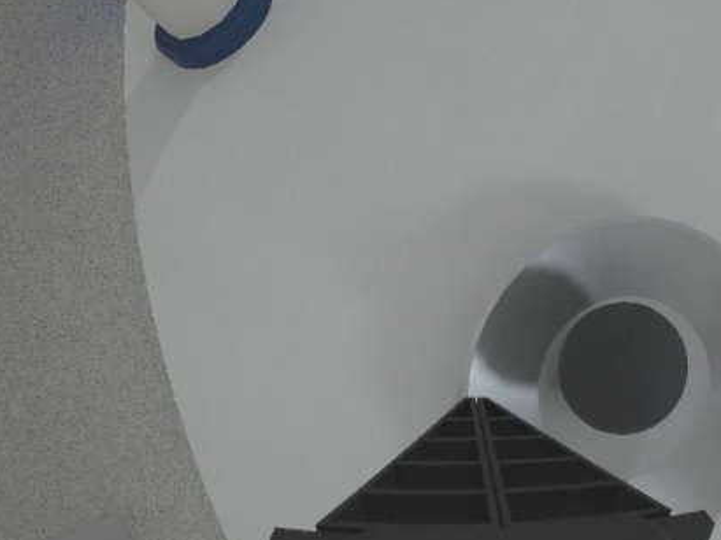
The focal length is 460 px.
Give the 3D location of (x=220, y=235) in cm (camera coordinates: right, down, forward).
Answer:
(-8.3, -2.1, 26.6)

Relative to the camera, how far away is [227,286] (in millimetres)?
260

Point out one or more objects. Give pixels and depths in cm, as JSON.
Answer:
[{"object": "plate", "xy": [711, 326], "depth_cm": 17.6}, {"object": "ball", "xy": [623, 369], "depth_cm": 14.3}]

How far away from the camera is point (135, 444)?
1369mm

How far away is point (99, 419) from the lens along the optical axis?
1430 mm

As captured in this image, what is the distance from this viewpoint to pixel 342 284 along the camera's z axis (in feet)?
0.786

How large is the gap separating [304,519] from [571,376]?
0.167 m

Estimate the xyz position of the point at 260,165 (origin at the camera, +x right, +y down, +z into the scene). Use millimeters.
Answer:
(-60, -61, 264)

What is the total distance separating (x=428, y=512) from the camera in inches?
3.37

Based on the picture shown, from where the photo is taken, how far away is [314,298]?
24.3 centimetres

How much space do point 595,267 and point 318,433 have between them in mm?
164

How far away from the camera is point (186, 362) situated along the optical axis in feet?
0.862

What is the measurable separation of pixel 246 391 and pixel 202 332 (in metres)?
0.045

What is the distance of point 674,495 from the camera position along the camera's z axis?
0.167 meters
